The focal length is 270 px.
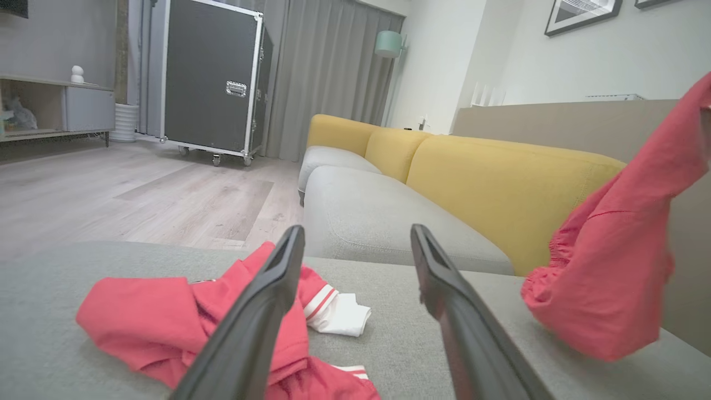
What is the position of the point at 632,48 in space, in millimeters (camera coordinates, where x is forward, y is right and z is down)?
(1057, 1156, -686)

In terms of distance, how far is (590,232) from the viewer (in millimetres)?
269

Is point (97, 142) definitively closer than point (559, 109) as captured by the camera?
No

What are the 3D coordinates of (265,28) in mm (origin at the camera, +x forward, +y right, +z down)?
(2265, -766, -1562)

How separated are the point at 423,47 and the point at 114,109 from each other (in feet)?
9.15

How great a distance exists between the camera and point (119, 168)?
1799 mm

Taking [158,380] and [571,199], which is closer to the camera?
[158,380]

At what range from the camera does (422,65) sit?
253.3cm

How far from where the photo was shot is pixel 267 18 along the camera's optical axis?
3.02 m

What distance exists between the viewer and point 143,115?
3084mm

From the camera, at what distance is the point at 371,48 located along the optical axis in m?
3.33

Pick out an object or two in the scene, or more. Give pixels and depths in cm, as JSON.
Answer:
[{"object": "garment", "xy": [616, 266], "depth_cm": 25.7}, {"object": "black wheeled case", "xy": [211, 78], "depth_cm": 216.7}]

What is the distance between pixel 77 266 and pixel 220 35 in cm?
240.1

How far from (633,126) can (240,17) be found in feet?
8.22

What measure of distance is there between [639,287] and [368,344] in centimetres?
26.8

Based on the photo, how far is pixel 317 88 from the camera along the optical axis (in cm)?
334.9

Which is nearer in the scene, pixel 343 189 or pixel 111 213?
pixel 343 189

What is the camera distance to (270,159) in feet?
10.69
